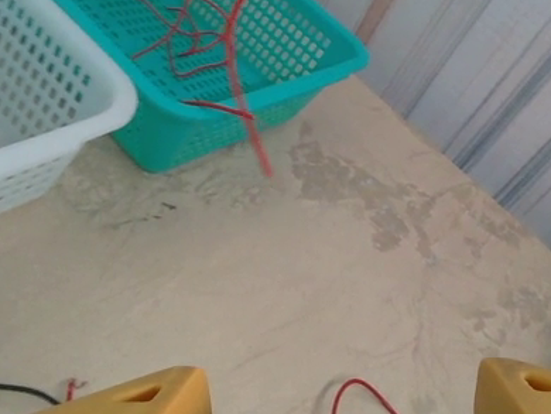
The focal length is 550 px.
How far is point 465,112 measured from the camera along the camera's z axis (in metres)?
0.713

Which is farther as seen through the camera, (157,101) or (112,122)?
(157,101)

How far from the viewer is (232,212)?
0.476m

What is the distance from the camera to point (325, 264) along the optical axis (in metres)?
0.480

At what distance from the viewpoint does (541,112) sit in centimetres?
65.0

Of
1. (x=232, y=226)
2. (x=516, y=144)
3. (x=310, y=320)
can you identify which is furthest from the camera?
(x=516, y=144)

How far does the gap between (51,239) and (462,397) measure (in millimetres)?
337

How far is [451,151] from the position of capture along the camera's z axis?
2.450 ft

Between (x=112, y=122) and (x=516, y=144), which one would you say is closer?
(x=112, y=122)

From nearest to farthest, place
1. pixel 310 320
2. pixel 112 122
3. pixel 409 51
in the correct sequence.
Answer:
pixel 112 122
pixel 310 320
pixel 409 51

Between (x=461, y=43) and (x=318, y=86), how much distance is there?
0.314 meters

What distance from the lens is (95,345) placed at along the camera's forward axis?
14.18 inches

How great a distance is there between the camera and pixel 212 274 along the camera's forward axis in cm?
42.8

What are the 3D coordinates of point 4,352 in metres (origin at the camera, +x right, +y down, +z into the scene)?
(-0.156, 0.084, 0.338)

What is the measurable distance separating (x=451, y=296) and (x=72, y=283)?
332 mm

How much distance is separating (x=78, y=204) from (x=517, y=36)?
1.735ft

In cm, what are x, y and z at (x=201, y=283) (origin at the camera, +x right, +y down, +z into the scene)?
(-5.4, 5.6, 42.0)

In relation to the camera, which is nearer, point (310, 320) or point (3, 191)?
point (3, 191)

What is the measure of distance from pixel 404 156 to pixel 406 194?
0.226 ft

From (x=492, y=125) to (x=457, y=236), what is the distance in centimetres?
20.3

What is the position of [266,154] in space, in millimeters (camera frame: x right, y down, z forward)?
(-8, -51, 541)

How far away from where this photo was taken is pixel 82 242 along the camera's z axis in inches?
15.89

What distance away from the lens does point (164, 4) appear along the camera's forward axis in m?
0.635
